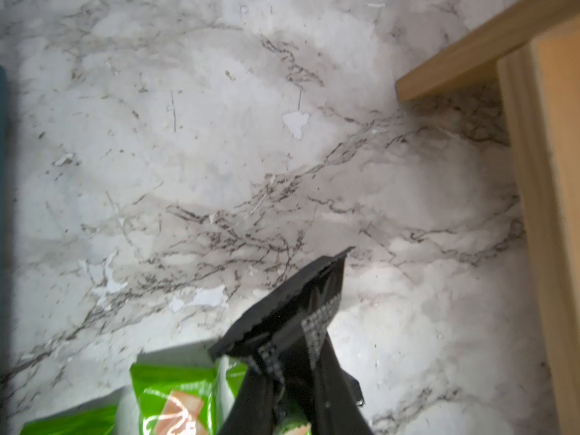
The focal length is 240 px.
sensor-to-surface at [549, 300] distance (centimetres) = 9
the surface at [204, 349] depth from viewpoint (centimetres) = 14
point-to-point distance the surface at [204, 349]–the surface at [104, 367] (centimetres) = 6
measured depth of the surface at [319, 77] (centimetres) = 14
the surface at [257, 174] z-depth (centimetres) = 14
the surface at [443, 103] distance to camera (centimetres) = 15
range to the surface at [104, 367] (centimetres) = 14
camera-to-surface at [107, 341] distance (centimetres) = 13
